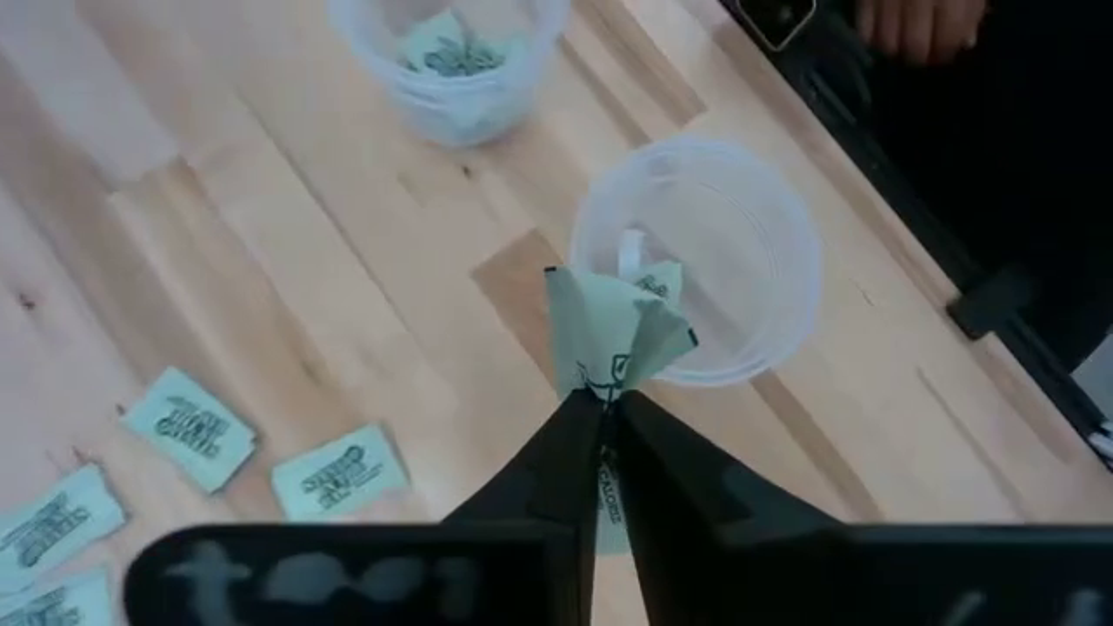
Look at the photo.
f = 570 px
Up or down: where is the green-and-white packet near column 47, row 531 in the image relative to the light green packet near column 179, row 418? down
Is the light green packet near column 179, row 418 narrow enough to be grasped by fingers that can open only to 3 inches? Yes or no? yes
